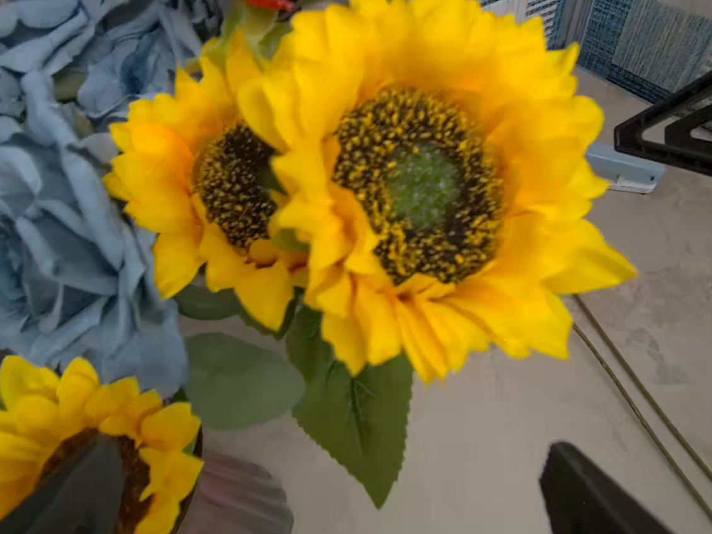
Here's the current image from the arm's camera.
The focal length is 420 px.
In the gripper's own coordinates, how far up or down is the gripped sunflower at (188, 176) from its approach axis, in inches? Up 1.6 inches
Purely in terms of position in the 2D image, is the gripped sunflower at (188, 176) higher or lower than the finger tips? Higher
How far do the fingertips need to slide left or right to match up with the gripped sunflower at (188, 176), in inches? Left 1.9 inches
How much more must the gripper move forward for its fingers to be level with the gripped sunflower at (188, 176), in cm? Approximately 6.4 centimetres
